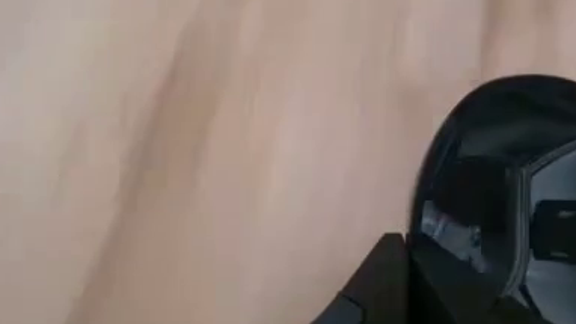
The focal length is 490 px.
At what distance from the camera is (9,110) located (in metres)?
0.18

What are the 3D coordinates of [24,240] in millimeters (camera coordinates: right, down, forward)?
(-80, 24, 164)

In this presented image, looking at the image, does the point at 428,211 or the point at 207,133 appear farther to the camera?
the point at 207,133

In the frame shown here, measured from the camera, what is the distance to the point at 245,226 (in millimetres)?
176

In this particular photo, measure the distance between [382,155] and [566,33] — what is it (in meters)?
0.14

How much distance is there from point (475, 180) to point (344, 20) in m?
0.12

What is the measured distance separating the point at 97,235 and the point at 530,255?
13.2 centimetres

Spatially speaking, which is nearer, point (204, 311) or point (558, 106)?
point (558, 106)

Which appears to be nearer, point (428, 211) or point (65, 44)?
point (428, 211)

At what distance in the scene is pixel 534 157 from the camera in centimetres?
12.0

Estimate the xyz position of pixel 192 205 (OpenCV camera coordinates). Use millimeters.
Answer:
(-32, 15, 176)

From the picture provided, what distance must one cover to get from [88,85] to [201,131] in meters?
0.04

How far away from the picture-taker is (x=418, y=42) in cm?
22.1

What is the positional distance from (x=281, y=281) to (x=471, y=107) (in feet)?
0.29

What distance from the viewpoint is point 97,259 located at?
165 millimetres

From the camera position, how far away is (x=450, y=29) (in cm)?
22.7

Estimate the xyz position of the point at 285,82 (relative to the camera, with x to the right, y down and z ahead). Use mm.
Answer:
(0, -32, 201)

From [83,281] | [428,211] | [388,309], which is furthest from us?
[83,281]

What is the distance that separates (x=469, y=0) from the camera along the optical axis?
0.24 metres

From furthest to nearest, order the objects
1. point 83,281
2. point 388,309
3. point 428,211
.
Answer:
point 83,281, point 428,211, point 388,309

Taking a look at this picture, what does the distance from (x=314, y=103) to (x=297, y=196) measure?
0.134 feet

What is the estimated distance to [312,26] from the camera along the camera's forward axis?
0.703ft

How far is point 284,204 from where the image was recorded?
0.18m
